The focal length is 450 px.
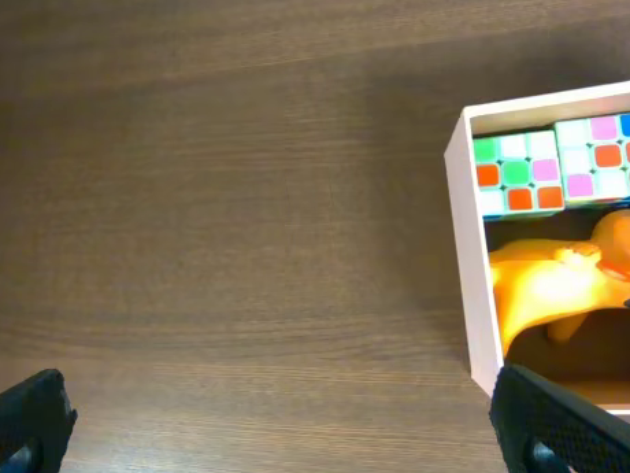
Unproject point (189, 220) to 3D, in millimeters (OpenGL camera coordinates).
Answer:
(-121, 16, -420)

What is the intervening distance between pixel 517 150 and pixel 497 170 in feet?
0.063

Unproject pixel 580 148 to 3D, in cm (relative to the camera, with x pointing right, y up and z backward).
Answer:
(18.0, 6.0, -31.4)

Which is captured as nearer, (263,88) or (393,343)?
(393,343)

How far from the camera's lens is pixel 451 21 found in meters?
0.399

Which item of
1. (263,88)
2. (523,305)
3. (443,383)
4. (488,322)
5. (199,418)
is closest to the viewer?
(488,322)

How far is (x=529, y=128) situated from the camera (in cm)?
32.7

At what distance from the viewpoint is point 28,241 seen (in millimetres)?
450

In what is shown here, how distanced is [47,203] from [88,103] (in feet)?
0.377

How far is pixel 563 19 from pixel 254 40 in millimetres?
272

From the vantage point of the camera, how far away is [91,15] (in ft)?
1.538

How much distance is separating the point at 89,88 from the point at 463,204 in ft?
1.299

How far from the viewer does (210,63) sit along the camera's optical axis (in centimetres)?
43.6

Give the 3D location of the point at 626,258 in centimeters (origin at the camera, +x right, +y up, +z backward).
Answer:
(19.7, -1.4, -29.3)

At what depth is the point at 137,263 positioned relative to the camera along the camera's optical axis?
0.424 meters

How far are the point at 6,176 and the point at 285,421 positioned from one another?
1.298ft

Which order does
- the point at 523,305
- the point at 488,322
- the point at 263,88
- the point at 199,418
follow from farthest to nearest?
1. the point at 263,88
2. the point at 199,418
3. the point at 523,305
4. the point at 488,322

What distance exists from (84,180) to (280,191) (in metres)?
0.212

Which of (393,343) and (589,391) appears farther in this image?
(393,343)

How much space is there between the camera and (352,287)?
386 mm

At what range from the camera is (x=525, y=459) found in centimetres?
8.8

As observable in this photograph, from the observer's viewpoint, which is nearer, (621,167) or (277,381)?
(621,167)

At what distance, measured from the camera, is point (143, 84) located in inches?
17.60
